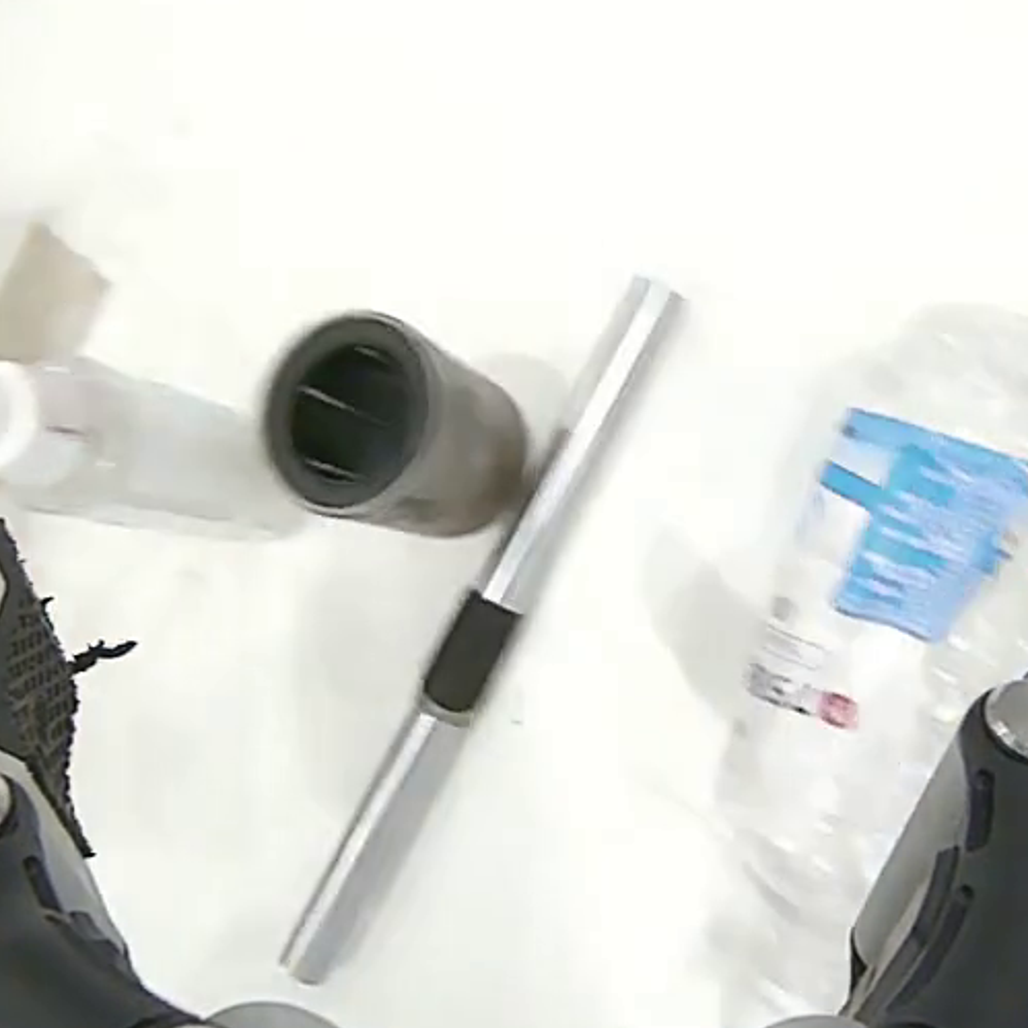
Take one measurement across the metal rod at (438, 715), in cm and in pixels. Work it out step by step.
Physical size ≈ 22.4 cm
Opposite edges: (303, 982), (659, 283)
Apparent size = √((659 - 303)² + (982 - 283)²) = 784 px
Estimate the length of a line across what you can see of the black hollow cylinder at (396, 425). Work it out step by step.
Physical size ≈ 4.6 cm
Opposite edges: (377, 523), (415, 333)
Apparent size = √((415 - 377)² + (523 - 333)²) = 194 px
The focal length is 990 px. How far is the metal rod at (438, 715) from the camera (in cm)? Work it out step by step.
Depth = focal length · physical size / apparent size = 990 · 22.4 / 784 = 28.3 cm
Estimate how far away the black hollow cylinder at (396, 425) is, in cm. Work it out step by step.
Depth = focal length · physical size / apparent size = 990 · 4.6 / 194 = 23.5 cm
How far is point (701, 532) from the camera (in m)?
0.28
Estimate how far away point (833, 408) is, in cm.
27.6
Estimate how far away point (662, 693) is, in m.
0.28
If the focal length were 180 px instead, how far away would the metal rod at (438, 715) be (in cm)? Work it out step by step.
Depth = focal length · physical size / apparent size = 180 · 22.4 / 784 = 5.1 cm
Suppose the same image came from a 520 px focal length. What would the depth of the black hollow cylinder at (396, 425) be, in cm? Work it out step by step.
Depth = focal length · physical size / apparent size = 520 · 4.6 / 194 = 12.3 cm
